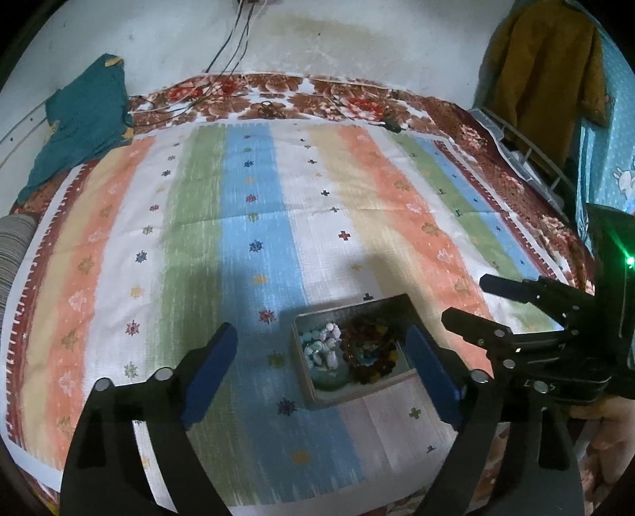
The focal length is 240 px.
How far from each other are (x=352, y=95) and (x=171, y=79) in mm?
720

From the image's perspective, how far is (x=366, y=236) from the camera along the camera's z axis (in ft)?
1.325

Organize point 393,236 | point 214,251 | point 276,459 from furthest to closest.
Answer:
point 393,236 > point 214,251 > point 276,459

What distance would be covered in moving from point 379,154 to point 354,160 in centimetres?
10.3

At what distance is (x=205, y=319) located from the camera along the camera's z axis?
0.894 ft

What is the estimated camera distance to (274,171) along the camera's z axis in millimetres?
474

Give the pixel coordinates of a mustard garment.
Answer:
(548,76)

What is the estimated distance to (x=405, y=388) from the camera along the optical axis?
259 mm

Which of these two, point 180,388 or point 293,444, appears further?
point 293,444

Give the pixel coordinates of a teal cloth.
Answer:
(79, 119)

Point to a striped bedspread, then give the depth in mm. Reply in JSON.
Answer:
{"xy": [254, 222], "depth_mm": 383}

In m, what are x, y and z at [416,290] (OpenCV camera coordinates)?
(0.147, 0.045, 0.358)

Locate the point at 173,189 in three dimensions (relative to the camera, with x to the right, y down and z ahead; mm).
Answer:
(-289, -142, 398)

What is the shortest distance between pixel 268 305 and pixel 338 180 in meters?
0.309

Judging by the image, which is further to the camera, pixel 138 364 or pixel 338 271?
pixel 338 271

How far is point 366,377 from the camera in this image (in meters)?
0.264

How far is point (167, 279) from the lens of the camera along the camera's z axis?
293mm

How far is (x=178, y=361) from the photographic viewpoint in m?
0.232

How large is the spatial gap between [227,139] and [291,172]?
0.723 feet

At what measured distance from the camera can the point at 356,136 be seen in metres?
0.640
